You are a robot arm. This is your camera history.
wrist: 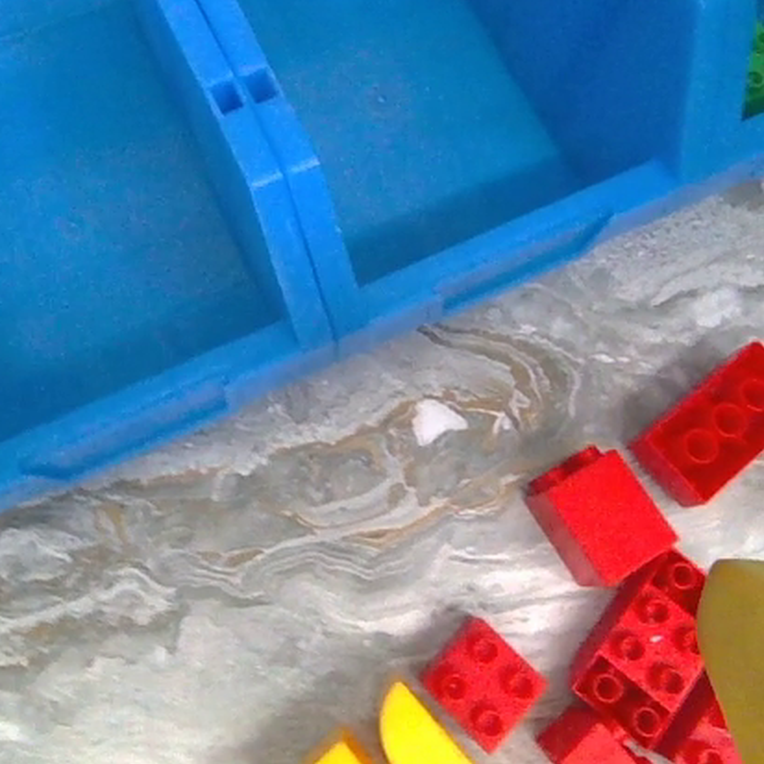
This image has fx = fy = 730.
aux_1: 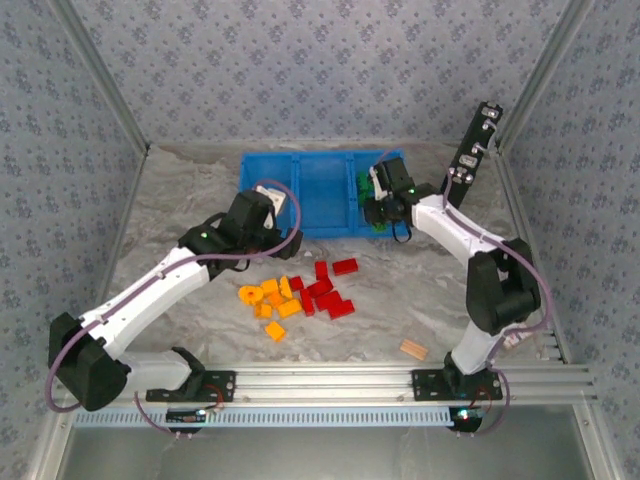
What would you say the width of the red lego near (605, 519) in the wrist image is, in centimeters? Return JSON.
{"estimate_cm": 3.8}
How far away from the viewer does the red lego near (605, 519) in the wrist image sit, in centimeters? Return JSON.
{"estimate_cm": 25.6}
